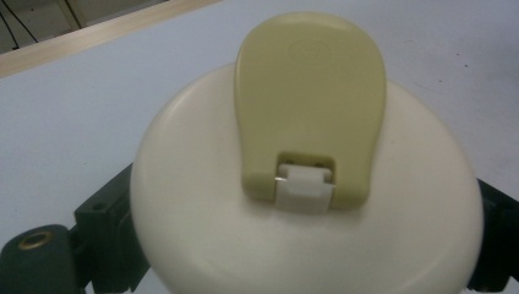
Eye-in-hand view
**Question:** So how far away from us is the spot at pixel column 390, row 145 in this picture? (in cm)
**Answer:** It's 6.9cm away.

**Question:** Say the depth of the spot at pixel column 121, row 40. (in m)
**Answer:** About 0.309m.

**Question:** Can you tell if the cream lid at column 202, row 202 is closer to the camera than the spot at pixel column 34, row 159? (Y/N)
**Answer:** Y

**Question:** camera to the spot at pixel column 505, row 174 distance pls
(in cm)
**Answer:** The depth is 19.3cm.

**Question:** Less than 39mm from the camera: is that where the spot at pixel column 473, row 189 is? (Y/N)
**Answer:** N

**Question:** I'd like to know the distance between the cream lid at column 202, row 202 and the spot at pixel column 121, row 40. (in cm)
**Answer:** The distance is about 31.9cm.

